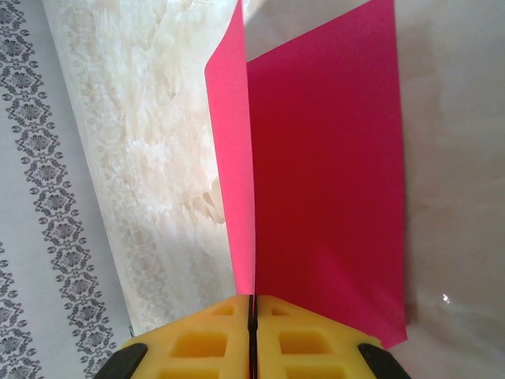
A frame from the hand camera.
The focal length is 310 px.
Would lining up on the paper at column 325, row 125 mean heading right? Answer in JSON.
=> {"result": true}
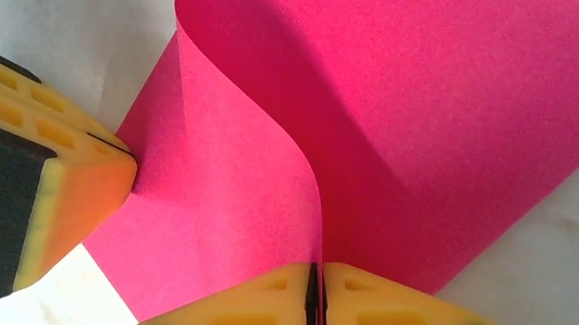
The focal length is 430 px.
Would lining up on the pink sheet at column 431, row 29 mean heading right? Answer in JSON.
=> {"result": true}
